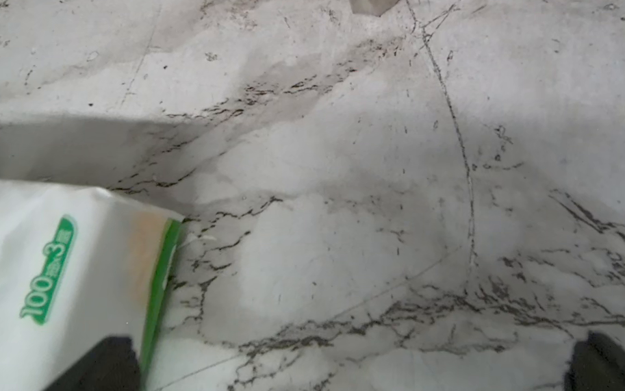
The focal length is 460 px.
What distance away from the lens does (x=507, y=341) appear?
162mm

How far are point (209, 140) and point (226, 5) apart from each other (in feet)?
0.219

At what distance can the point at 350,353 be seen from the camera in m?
0.175

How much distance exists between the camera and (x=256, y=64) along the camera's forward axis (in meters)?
0.212

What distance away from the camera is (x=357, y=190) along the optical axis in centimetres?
18.7

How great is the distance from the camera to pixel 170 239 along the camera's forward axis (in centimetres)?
18.7

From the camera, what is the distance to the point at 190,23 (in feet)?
0.741

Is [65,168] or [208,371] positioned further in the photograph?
[65,168]

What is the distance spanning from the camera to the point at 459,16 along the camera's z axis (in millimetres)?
191

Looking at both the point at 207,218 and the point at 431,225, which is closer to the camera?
the point at 431,225

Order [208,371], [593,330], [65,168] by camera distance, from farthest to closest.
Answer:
[65,168]
[208,371]
[593,330]

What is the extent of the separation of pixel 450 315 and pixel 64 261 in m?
0.126

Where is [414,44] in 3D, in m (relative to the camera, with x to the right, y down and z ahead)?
(0.046, -0.063, 0.194)

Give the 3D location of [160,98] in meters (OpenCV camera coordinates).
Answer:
(-0.071, -0.044, 0.220)

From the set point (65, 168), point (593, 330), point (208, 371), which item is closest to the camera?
point (593, 330)

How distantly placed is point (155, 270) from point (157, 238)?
1.1cm

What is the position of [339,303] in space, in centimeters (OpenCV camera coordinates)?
(1.1, 3.5, 17.9)

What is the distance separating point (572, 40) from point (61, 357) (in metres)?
0.209

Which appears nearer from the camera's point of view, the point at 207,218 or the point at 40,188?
the point at 40,188

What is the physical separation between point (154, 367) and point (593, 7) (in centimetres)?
22.2

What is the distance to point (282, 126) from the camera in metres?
0.201

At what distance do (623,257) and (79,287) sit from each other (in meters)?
0.178

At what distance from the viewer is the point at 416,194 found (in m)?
0.180
